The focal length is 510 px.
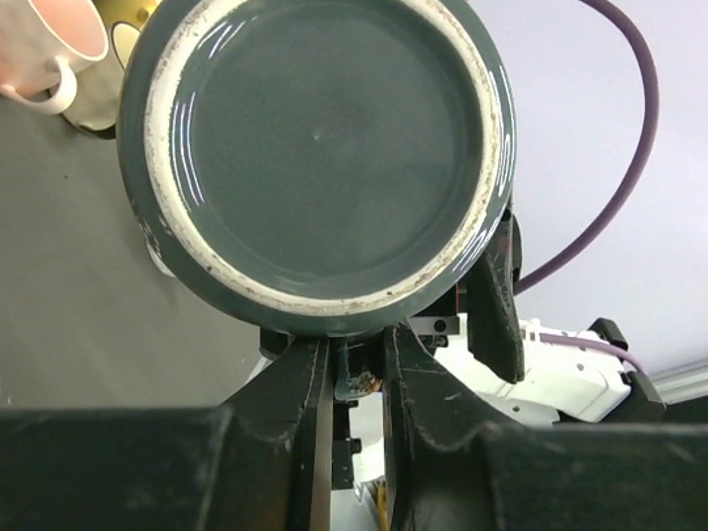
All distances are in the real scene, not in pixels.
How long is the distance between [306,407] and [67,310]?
0.411m

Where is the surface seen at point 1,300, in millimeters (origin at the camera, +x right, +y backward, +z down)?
(-254, -367, 26)

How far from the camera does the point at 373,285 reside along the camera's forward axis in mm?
105

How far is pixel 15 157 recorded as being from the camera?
0.422 metres

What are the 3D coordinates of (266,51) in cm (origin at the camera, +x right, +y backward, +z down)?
(-1.6, -9.5, -4.0)

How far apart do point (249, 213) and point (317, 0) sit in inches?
1.65

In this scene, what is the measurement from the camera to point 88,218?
0.481 metres

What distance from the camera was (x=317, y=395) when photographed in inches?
3.38

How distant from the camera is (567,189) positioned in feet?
2.278

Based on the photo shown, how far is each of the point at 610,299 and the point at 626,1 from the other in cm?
39.6

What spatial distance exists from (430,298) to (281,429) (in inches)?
2.03

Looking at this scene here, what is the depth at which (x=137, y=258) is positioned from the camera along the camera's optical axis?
52.7 centimetres

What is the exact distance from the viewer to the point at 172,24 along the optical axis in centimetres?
9.1

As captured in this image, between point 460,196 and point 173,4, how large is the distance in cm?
6.6

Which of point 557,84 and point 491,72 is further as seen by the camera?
point 557,84

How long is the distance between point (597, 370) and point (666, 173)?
396 millimetres

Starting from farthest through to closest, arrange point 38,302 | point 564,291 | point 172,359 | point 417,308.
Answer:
1. point 564,291
2. point 172,359
3. point 38,302
4. point 417,308

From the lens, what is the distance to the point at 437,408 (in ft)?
0.257

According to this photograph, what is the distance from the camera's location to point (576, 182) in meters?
0.689

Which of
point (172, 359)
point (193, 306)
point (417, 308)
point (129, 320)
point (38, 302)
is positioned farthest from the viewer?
point (193, 306)

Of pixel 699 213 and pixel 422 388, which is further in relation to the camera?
pixel 699 213

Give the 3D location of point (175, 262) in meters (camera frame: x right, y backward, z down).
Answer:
(-0.035, -0.099, -0.001)

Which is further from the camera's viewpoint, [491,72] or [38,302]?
[38,302]
